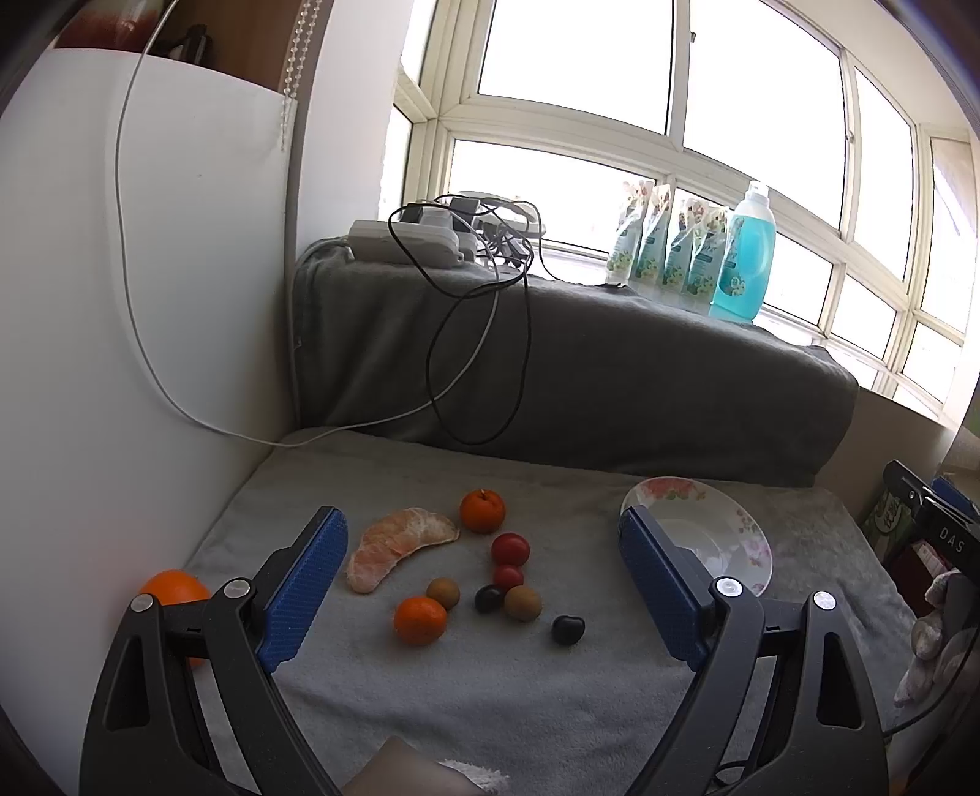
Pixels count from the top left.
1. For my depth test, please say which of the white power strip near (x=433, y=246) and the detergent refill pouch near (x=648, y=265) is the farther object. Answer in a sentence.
Seen from the camera, of the white power strip near (x=433, y=246) and the detergent refill pouch near (x=648, y=265) the further one is the detergent refill pouch.
